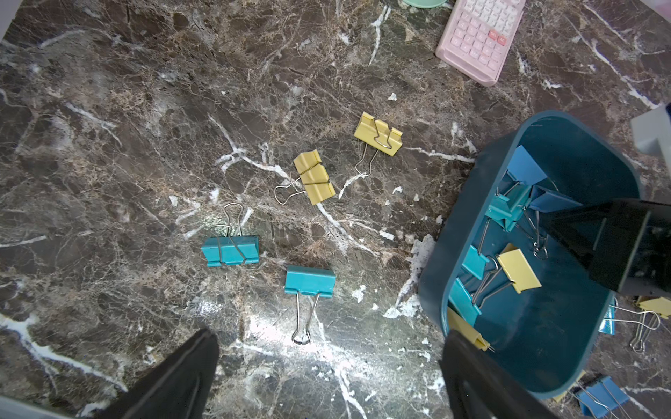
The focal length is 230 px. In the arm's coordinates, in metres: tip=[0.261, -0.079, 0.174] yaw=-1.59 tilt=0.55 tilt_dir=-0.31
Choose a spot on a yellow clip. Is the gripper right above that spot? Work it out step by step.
Yellow clip: pixel (388, 143)
Going straight down, the gripper lands at: (302, 270)
Error right in the image ≈ 0.081 m
Error up in the image ≈ 0.118 m
Image right, in the arm's axes = (cos(yaw), sin(yaw)) = (cos(-1.59), sin(-1.59)) = (-0.019, -1.000)
Image up, in the arm's axes = (-sin(yaw), cos(yaw)) = (1.000, -0.019)
Move = error right · image right + error up · image up = 0.081 · (-0.019, -1.000) + 0.118 · (1.000, -0.019) = (0.116, -0.083) m
Target = tip + move = (0.261, -0.079) + (0.116, -0.083) = (0.377, -0.162) m
Distance to move = √(0.116² + (-0.083)²) = 0.143 m
Lined up (within 0.02 m)? 0.143 ≥ 0.02, so no
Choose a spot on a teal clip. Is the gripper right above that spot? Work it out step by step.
Teal clip: pixel (311, 281)
Going straight down, the gripper lands at: (302, 270)
Error right in the image ≈ 0.008 m
Error up in the image ≈ -0.011 m
Image right, in the arm's axes = (cos(yaw), sin(yaw)) = (cos(-1.59), sin(-1.59)) = (-0.019, -1.000)
Image up, in the arm's axes = (-sin(yaw), cos(yaw)) = (1.000, -0.019)
Move = error right · image right + error up · image up = 0.008 · (-0.019, -1.000) + (-0.011) · (1.000, -0.019) = (-0.011, -0.008) m
Target = tip + move = (0.261, -0.079) + (-0.011, -0.008) = (0.250, -0.087) m
Distance to move = √((-0.011)² + (-0.008)²) = 0.014 m
Lined up (within 0.02 m)? 0.014 < 0.02, so yes
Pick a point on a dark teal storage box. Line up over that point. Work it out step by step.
Dark teal storage box: pixel (539, 326)
Going straight down, the gripper lands at: (302, 270)
Error right in the image ≈ 0.258 m
Error up in the image ≈ -0.062 m
Image right, in the arm's axes = (cos(yaw), sin(yaw)) = (cos(-1.59), sin(-1.59)) = (-0.019, -1.000)
Image up, in the arm's axes = (-sin(yaw), cos(yaw)) = (1.000, -0.019)
Move = error right · image right + error up · image up = 0.258 · (-0.019, -1.000) + (-0.062) · (1.000, -0.019) = (-0.067, -0.257) m
Target = tip + move = (0.261, -0.079) + (-0.067, -0.257) = (0.194, -0.336) m
Distance to move = √((-0.067)² + (-0.257)²) = 0.266 m
Lined up already (within 0.02 m)? 0.266 ≥ 0.02, so no
